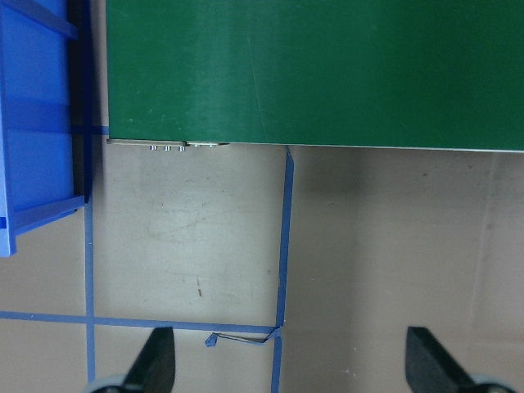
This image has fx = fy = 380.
How far sideways, vertically and forward or back is the blue bin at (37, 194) from the tool tip in millimeters? Return JSON. Use signs: + is right and down and forward. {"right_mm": -240, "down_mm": -36, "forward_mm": 221}
